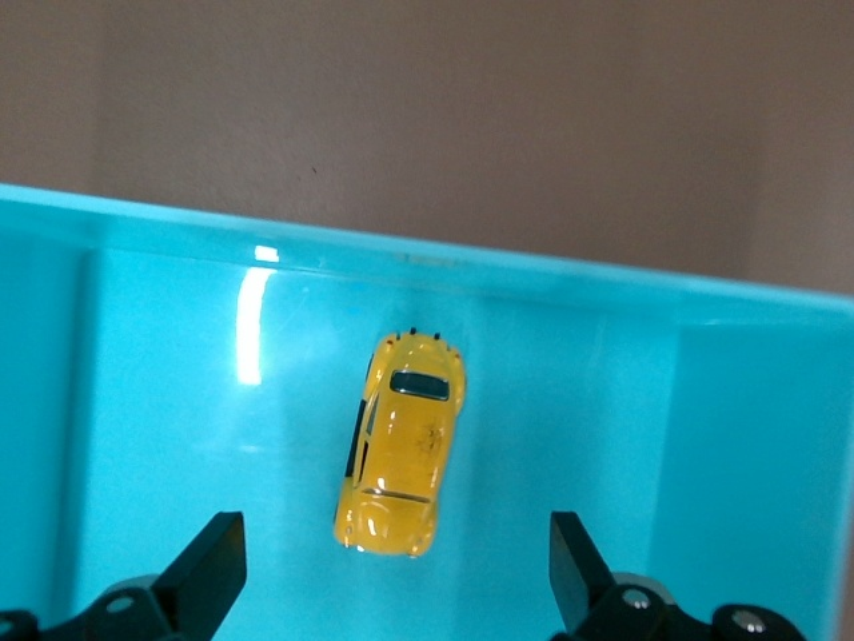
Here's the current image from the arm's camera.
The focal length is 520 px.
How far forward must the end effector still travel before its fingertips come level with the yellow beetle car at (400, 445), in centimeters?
4.9 cm
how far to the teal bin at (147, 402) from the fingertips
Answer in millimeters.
148 mm
